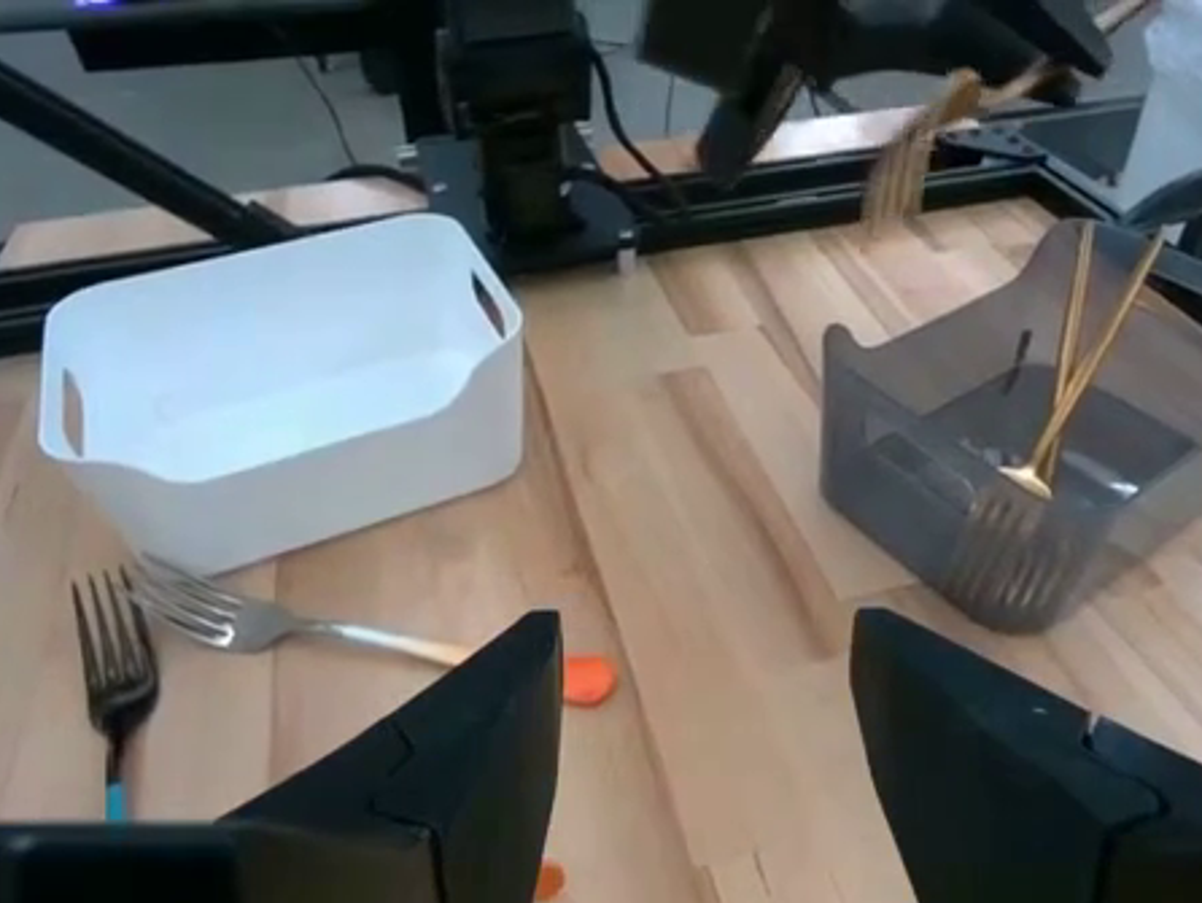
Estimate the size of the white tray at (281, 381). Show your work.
Physical span ~ 18.5 cm
Edges: (48, 454), (520, 344)
Span in pixels = sqrt((520 - 48)**2 + (454 - 344)**2) = 485 px
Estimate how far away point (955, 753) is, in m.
0.081
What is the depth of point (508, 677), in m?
0.083
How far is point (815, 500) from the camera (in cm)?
41.1
